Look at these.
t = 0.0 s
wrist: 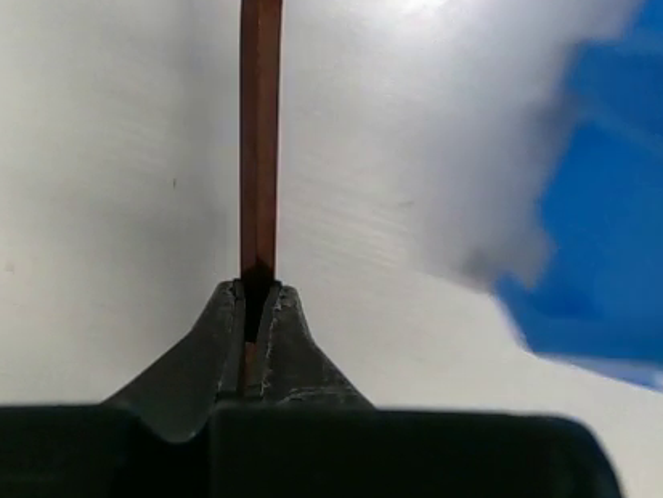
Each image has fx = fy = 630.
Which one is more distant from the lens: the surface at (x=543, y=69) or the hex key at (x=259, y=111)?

the surface at (x=543, y=69)

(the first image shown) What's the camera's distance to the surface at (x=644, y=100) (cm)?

19.2 cm

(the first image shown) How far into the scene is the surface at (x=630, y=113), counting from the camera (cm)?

19.4 cm

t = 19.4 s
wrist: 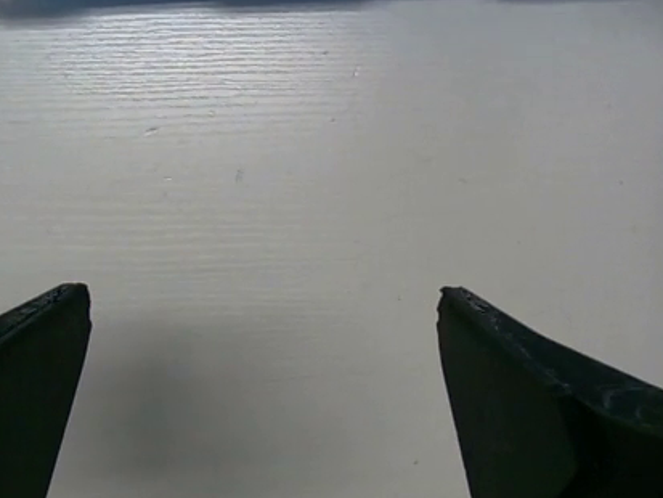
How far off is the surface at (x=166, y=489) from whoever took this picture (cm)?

33.0 cm

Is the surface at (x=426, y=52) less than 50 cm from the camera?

yes

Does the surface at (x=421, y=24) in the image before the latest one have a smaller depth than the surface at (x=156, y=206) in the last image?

yes

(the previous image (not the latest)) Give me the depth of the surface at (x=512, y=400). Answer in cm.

24.2 cm

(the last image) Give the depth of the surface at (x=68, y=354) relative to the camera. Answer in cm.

13.4 cm

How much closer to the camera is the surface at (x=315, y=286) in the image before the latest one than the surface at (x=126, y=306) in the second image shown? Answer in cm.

9.5 cm

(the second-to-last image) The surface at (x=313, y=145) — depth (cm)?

19.6 cm

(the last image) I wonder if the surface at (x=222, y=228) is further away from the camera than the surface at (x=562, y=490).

yes

